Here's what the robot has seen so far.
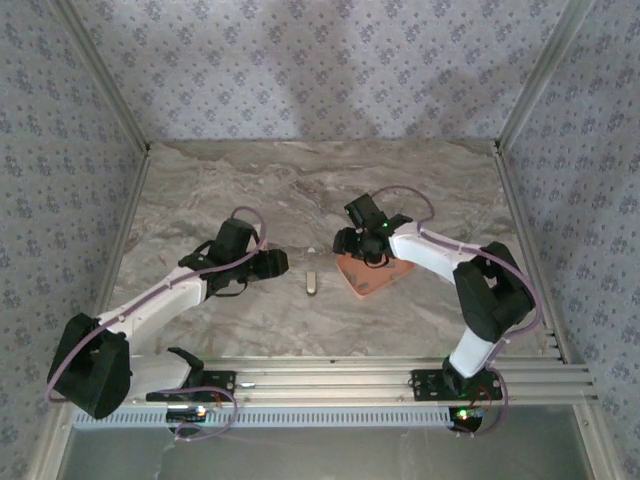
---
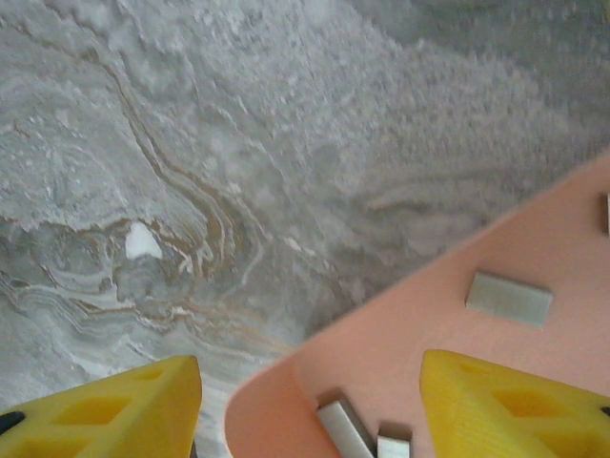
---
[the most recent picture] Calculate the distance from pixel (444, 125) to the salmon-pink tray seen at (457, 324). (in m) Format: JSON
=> {"result_m": 0.069}
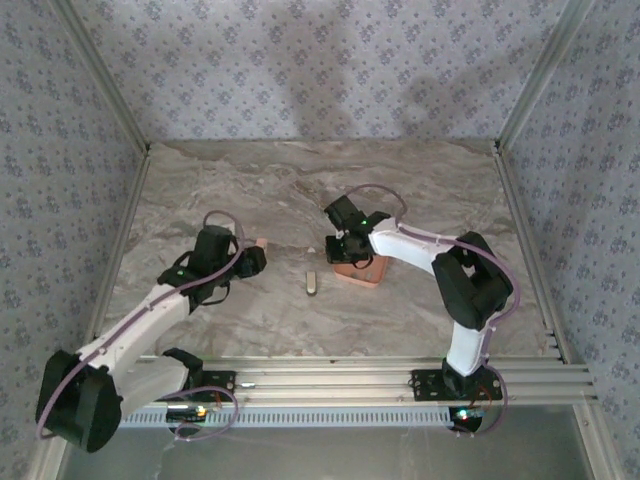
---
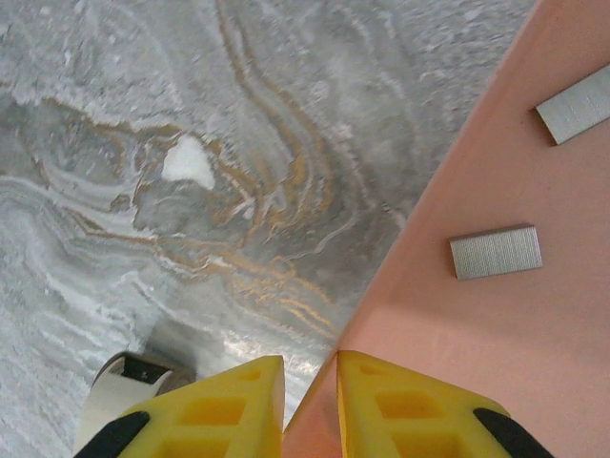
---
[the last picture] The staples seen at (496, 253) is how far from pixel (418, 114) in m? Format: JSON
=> {"result_m": 0.048}
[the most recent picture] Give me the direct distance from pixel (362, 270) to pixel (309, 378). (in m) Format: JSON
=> {"result_m": 0.045}
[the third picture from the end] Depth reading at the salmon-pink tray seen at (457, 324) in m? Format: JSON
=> {"result_m": 0.129}
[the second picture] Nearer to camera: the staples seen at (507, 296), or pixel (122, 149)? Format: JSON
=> {"result": "staples seen at (507, 296)"}
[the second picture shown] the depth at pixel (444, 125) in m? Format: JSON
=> {"result_m": 0.126}
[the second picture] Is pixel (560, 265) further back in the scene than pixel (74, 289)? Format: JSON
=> {"result": false}
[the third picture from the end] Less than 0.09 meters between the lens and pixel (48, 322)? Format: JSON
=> {"result": false}
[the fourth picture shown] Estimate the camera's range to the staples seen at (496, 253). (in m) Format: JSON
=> {"result_m": 0.110}
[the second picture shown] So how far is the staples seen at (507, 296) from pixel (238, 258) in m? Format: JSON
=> {"result_m": 0.102}
